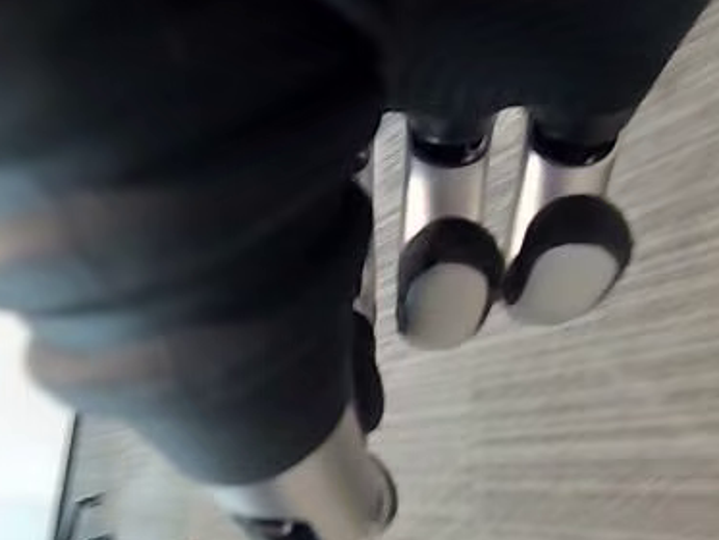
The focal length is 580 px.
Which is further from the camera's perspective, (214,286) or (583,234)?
(583,234)

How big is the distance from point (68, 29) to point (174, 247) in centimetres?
1.8

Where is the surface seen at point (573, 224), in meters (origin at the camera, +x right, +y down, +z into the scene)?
(0.042, -0.009, 0.120)

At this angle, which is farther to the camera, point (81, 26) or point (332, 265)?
point (332, 265)

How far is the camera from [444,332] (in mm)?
134

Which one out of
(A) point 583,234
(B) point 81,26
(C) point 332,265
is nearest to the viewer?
(B) point 81,26

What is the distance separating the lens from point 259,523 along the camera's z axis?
8.2cm

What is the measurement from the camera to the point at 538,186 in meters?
0.12

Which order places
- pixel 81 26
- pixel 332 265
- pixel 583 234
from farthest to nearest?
pixel 583 234
pixel 332 265
pixel 81 26

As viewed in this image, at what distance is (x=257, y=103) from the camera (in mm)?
50

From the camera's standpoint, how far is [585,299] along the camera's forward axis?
0.13 m

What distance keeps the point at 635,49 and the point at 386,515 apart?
0.08 meters

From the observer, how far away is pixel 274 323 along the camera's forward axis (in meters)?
0.06

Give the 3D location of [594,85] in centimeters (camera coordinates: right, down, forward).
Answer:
(3.2, -2.5, 8.4)

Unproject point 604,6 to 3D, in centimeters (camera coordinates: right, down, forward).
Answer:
(2.7, -2.9, 7.0)

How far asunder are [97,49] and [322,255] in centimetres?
2.8

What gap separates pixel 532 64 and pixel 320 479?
0.199 ft

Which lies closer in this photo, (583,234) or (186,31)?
(186,31)

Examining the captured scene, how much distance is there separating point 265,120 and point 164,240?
0.045 feet

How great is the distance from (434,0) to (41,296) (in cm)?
4.8

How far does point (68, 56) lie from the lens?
0.140 ft

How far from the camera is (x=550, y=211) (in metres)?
0.12

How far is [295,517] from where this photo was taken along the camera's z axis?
83 mm
